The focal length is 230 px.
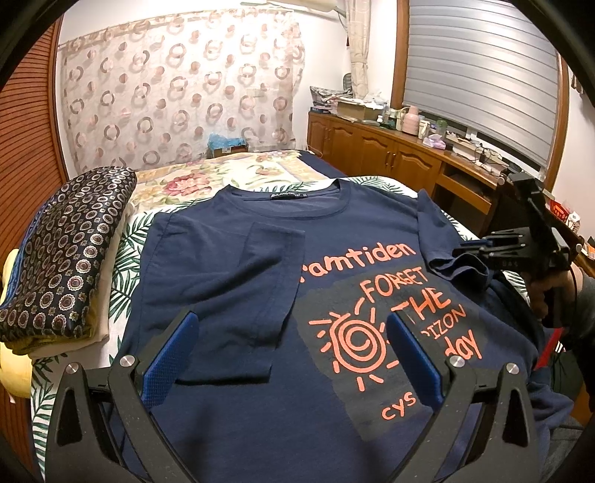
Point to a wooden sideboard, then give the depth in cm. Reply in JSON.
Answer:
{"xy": [391, 156], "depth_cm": 133.8}

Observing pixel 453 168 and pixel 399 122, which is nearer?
pixel 453 168

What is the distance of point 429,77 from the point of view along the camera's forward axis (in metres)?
1.16

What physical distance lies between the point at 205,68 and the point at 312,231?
1.93 m

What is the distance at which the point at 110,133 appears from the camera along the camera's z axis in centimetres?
124.7

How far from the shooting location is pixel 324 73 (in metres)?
1.75

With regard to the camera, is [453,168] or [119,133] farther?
[119,133]

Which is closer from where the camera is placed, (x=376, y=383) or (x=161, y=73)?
(x=376, y=383)

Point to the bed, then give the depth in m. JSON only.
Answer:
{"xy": [208, 178], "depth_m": 1.070}

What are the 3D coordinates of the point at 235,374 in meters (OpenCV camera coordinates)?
(-0.040, 0.087, 0.141)

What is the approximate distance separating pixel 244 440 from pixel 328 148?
2099 mm

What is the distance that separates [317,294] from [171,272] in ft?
0.47

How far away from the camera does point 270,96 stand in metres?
1.70

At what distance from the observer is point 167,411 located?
0.360 feet

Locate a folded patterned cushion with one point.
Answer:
[67,253]

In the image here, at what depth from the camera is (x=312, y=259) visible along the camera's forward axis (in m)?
0.24

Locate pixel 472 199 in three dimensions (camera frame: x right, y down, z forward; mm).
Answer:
(957, -269, 924)

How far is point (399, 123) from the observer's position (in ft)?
4.76

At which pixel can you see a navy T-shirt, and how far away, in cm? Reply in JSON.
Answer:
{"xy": [231, 268], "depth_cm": 21.9}

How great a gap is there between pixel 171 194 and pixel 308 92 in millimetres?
1713

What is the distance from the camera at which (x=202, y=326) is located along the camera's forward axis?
0.17 metres
